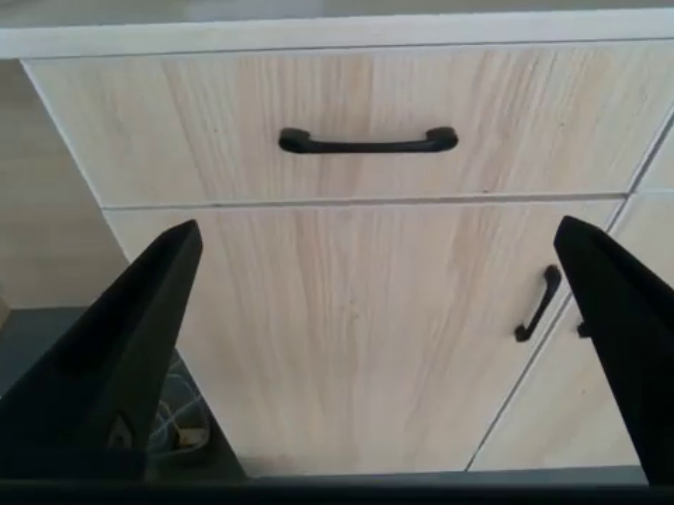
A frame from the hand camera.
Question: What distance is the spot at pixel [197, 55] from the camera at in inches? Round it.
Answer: 12

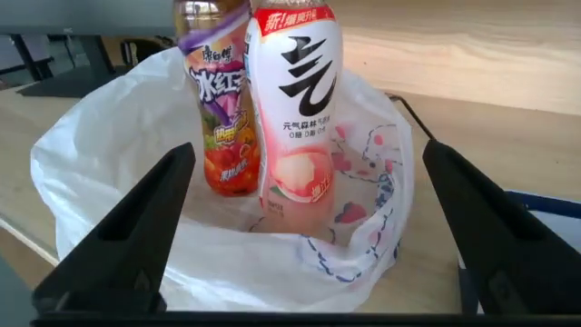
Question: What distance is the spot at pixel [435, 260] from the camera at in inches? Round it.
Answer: 9

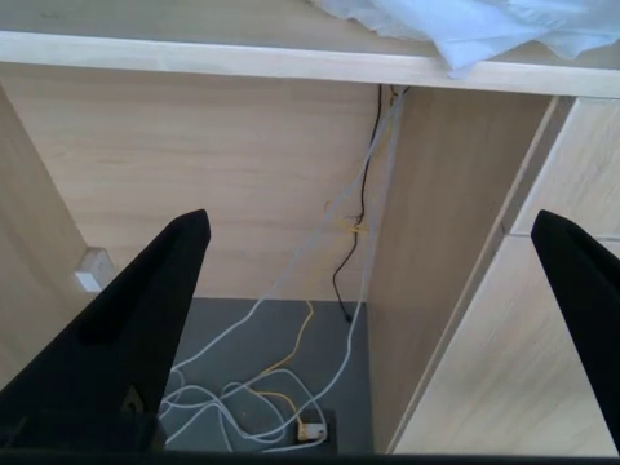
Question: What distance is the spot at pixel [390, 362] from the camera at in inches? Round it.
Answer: 34

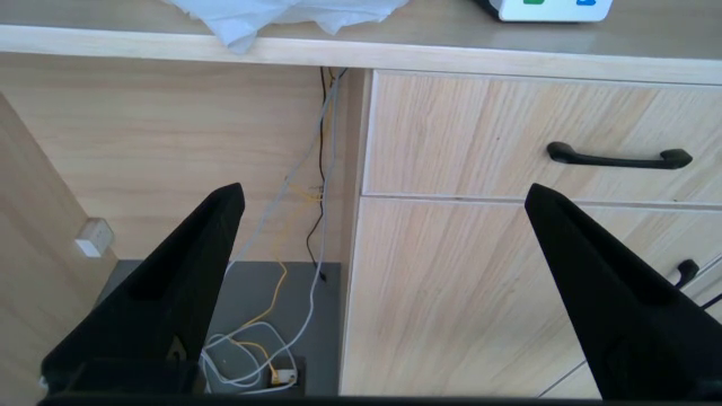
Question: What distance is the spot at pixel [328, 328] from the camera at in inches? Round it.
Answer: 45

